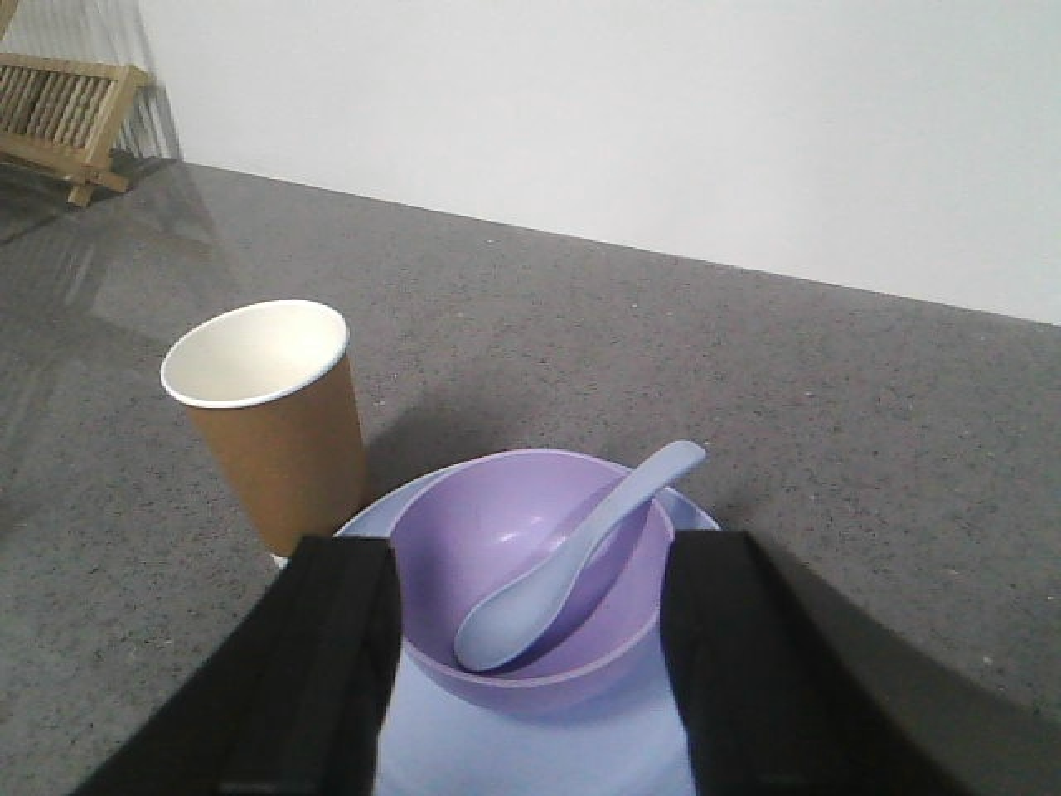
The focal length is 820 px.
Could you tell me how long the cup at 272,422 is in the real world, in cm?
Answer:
12.7 cm.
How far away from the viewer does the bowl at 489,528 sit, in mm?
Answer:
424 mm.
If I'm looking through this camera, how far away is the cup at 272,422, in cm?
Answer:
37.5 cm.
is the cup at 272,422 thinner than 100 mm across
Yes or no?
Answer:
Yes.
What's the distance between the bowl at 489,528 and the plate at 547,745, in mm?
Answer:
110 mm.
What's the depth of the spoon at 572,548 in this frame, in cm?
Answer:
38.5 cm.
